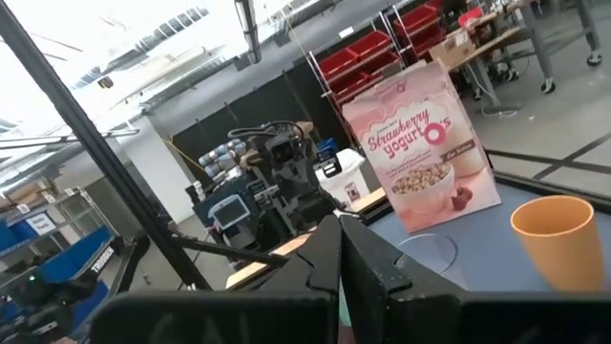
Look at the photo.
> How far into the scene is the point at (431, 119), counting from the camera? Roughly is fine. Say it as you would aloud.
two feet
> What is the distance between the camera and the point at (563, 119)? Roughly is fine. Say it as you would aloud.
eight feet
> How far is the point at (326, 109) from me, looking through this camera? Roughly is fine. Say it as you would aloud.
sixteen feet
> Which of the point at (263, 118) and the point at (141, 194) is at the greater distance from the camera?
the point at (263, 118)
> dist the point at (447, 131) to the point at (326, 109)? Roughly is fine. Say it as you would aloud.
fourteen feet
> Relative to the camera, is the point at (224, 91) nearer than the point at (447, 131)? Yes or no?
no
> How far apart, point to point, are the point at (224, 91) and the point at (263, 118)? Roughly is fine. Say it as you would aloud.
three feet
